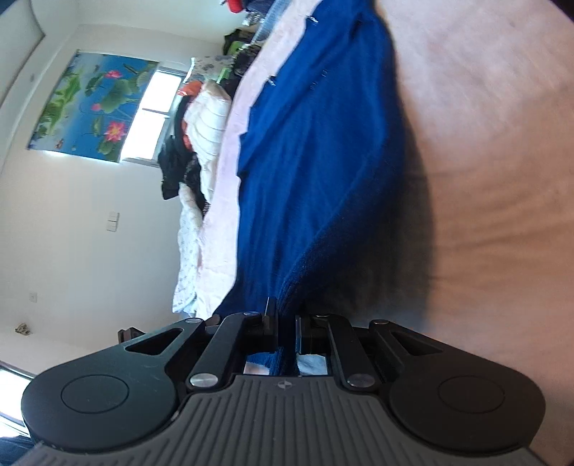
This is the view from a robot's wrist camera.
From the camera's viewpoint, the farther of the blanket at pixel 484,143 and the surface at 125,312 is the surface at 125,312.
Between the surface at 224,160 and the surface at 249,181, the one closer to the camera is the surface at 249,181.
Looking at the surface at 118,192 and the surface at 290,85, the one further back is the surface at 118,192.
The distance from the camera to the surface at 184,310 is 117 centimeters.
